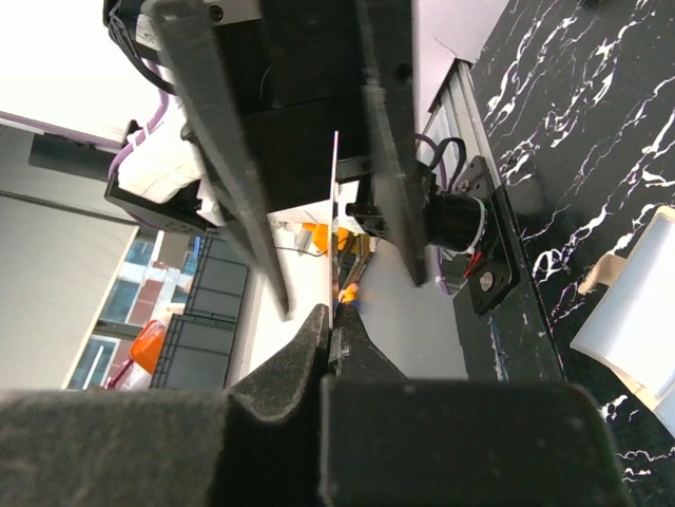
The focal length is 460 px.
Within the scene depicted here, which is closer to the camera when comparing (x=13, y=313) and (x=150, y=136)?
(x=150, y=136)

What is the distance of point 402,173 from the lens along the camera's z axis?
0.17m

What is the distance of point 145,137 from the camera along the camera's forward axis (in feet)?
1.45

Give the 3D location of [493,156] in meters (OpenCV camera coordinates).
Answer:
(0.180, -0.112, 0.522)

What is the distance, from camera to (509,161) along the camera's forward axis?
485mm

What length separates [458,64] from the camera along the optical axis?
2.294 feet

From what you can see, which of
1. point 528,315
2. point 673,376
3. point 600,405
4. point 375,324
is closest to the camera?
point 673,376

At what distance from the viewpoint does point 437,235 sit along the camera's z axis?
0.48 metres

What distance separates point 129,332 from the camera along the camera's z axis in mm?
3232

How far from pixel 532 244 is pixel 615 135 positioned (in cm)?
11.5

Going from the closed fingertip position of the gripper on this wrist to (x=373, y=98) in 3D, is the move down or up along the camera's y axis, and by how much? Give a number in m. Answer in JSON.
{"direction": "up", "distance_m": 0.079}

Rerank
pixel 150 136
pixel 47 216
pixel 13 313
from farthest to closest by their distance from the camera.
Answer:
1. pixel 47 216
2. pixel 13 313
3. pixel 150 136

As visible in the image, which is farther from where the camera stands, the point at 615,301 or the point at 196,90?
the point at 615,301

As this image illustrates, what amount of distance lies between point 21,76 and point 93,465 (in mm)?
947

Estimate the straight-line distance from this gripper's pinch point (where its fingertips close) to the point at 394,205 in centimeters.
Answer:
5.1

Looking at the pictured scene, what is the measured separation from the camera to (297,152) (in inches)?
8.27

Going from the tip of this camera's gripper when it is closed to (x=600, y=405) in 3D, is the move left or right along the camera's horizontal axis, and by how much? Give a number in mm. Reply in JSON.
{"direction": "right", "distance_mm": 179}

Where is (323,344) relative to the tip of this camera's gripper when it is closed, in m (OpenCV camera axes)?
(-0.002, 0.001, -0.046)

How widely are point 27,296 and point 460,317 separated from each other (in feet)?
11.21

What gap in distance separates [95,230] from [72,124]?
2.92 meters

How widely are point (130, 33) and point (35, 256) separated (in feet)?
11.73

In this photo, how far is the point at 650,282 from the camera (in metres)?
0.25

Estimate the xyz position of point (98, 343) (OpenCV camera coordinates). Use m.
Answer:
(-1.621, 0.615, 3.158)

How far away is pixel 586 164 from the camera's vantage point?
0.36 meters

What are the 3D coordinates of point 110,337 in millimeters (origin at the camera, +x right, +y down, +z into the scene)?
(-1558, 577, 3189)

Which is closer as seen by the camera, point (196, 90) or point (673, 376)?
point (196, 90)

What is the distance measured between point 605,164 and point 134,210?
1.491 feet
